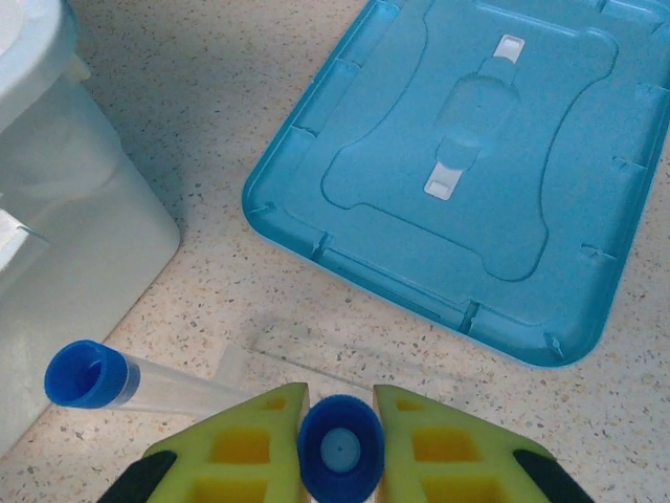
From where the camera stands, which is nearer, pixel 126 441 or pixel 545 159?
pixel 126 441

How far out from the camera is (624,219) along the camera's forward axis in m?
0.27

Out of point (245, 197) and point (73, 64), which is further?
point (245, 197)

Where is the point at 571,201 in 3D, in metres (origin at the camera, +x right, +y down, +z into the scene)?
(0.160, -0.037, 0.277)

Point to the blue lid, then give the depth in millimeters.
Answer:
(461,178), 289 millimeters

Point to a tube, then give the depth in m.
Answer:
(340, 451), 0.071 m

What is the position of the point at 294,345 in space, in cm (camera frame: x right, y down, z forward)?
(-2.6, 5.7, 25.9)

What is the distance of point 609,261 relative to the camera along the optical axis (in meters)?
0.26

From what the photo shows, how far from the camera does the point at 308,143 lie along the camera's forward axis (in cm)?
30.9

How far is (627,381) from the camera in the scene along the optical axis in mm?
239

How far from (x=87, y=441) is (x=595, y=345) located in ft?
1.00

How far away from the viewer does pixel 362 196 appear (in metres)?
0.29

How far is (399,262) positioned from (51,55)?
8.04 inches

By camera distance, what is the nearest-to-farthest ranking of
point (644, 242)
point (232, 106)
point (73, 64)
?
point (73, 64)
point (644, 242)
point (232, 106)

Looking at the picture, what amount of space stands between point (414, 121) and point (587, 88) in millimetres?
137

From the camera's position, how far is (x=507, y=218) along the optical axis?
0.28 metres

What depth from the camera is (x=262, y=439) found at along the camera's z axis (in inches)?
2.77

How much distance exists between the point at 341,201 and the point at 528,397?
170 millimetres

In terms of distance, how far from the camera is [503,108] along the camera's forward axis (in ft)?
1.01
